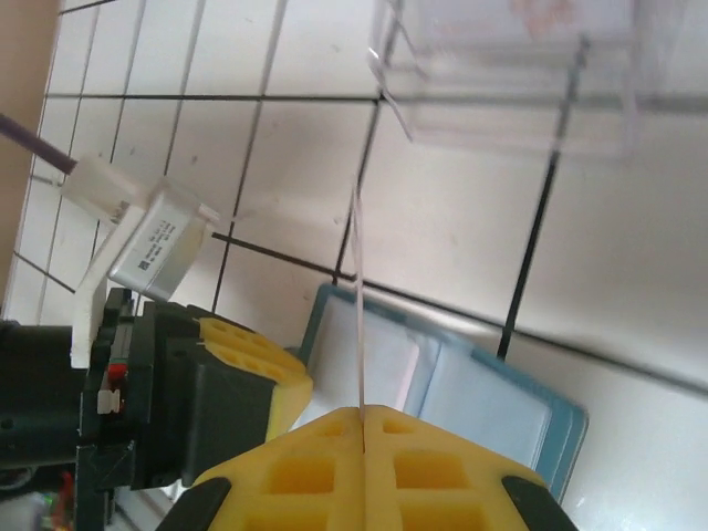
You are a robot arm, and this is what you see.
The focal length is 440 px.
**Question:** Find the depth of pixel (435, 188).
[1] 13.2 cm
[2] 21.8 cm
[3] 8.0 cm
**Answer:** 2

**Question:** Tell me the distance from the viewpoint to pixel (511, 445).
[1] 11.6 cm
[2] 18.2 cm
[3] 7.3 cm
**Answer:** 2

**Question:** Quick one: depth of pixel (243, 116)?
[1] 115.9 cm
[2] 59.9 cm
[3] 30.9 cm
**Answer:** 3

